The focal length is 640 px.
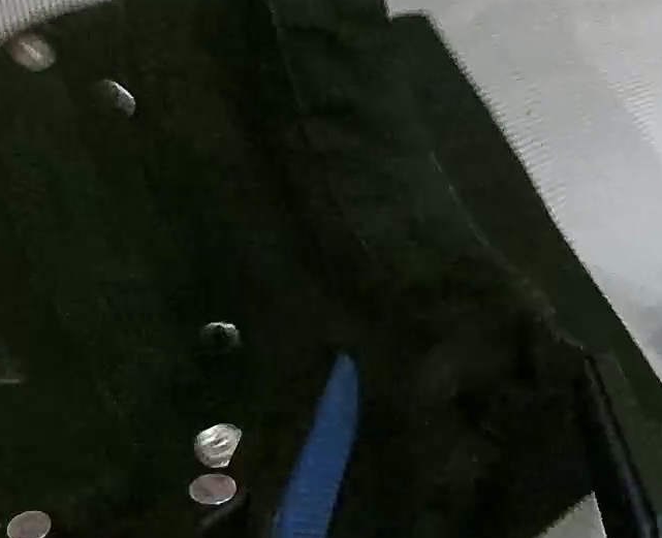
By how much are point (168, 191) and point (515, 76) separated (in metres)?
0.186

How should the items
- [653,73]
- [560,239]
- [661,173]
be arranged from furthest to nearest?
[653,73], [661,173], [560,239]

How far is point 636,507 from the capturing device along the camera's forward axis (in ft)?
0.231

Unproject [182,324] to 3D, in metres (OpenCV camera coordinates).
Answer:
(-0.041, 0.016, 0.171)

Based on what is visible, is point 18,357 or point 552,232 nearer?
point 18,357

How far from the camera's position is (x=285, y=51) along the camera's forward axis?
0.171m

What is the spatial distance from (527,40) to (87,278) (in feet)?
0.804

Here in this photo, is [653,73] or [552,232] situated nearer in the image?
[552,232]

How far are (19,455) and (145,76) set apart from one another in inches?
4.36

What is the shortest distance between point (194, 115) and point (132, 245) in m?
0.040

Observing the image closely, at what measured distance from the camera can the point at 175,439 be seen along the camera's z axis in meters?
0.162

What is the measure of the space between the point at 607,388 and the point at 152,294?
0.122 meters

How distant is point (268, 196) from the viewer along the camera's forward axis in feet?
0.573

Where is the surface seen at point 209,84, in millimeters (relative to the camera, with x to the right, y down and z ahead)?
(-36, -51, 173)

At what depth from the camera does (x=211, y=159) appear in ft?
0.568

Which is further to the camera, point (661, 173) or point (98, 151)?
point (661, 173)

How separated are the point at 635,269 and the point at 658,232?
0.092ft

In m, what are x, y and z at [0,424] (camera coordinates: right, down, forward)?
(-0.094, 0.045, 0.158)

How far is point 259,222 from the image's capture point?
0.174 meters

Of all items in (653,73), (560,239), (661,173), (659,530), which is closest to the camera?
(659,530)

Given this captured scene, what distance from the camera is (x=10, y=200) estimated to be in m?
0.171

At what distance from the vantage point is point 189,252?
174mm

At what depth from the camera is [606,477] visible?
0.272 ft
